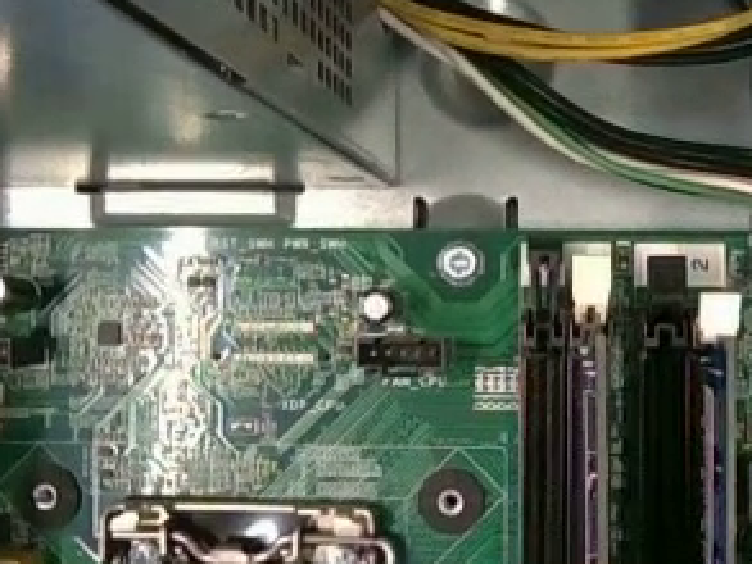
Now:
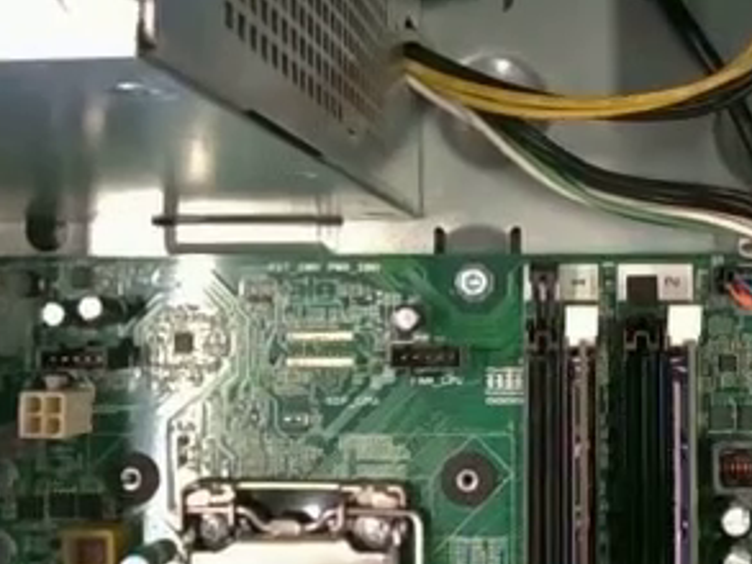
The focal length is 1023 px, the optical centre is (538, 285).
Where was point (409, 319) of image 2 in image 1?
[380, 307]
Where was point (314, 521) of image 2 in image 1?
[264, 550]
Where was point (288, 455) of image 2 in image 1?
[234, 469]
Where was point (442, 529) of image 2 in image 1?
[420, 561]
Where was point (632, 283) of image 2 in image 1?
[654, 265]
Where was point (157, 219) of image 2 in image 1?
[82, 184]
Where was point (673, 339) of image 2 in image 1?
[704, 334]
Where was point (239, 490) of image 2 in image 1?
[175, 512]
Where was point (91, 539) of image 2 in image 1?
out of view
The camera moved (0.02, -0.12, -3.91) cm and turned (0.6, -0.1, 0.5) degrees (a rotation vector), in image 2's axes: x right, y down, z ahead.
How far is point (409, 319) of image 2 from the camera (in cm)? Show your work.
Same point in image 1: (380, 307)
Lens distortion: small
Without the rotation = (380, 307) rotated by (-0.6, 0.1, -0.5) degrees = (382, 319)
Shift in x = 382 - 409 = -27 px
Pixels from centre = 382 - 538 = -156 px
Depth = (focal length * move right - pixels from centre * move ahead) / shift = (1023 * 0.02 - (-156) * (-3.91)) / (-27) = (20.46 - 609.96) / (-27) = -589.5 / (-27) = 21.8 cm
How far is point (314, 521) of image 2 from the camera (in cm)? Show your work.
Same point in image 1: (264, 550)
Lens distortion: small
Without the rotation = (264, 550) rotated by (-0.6, 0.1, -0.5) degrees = (268, 564)
Shift in x = 268 - 314 = -46 px
Pixels from centre = 268 - 538 = -270 px
Depth = (focal length * move right - pixels from centre * move ahead) / shift = (1023 * 0.02 - (-270) * (-3.91)) / (-46) = (20.46 - 1055.7) / (-46) = -1035.24 / (-46) = 22.5 cm
